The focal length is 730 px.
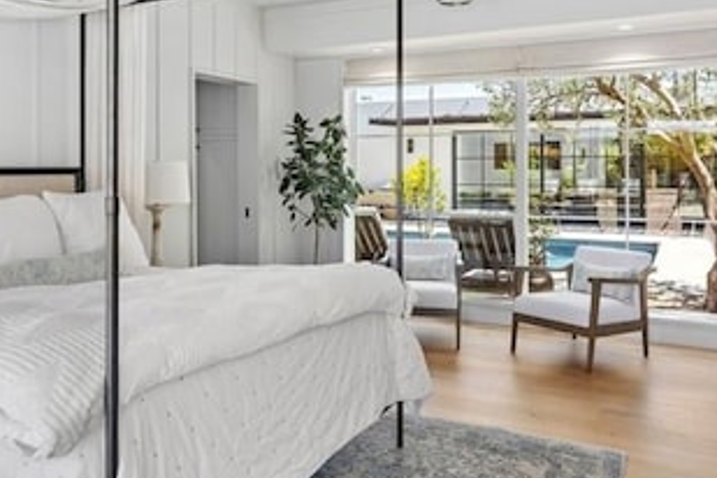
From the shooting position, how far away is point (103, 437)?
6.13ft

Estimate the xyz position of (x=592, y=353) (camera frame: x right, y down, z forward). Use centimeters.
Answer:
(147, 71, 472)

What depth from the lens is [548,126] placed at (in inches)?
232

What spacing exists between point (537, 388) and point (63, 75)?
3.30m

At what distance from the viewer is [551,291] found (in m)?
5.37

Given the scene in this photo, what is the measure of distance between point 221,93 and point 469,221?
235cm

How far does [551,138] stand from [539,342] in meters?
1.65

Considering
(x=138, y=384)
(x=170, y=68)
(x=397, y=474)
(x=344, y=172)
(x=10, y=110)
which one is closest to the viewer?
(x=138, y=384)

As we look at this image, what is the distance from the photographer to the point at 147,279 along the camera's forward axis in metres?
3.09

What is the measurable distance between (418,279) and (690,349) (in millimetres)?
1976

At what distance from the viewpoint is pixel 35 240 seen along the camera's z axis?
10.9 ft

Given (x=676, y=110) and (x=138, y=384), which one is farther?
(x=676, y=110)

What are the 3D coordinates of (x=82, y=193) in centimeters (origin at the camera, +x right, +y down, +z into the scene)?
(-149, -25, 385)

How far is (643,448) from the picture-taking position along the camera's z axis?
3.54 metres

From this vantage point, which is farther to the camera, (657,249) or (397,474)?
(657,249)

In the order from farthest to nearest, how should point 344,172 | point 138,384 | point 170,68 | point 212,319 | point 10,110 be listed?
point 344,172, point 170,68, point 10,110, point 212,319, point 138,384

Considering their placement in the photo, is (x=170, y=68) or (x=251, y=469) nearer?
(x=251, y=469)

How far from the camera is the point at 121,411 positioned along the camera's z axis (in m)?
1.88

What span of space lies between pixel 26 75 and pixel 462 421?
2977 mm

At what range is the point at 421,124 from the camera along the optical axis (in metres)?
6.44

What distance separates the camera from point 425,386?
11.3ft

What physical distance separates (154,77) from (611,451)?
3408 millimetres

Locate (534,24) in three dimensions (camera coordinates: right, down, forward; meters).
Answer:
(1.24, -1.52, 5.03)
